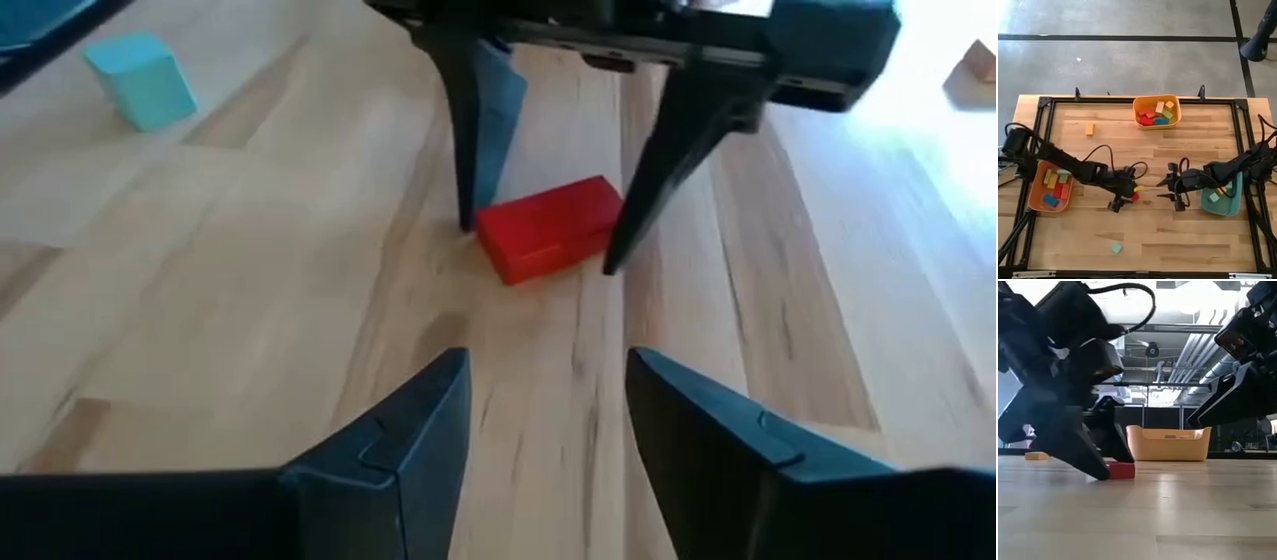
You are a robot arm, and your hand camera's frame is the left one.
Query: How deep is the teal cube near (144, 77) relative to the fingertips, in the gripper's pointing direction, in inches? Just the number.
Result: 6.0
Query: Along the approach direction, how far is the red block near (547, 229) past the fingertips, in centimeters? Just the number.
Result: 10.0
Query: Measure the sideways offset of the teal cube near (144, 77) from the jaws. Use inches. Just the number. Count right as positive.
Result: -7.0
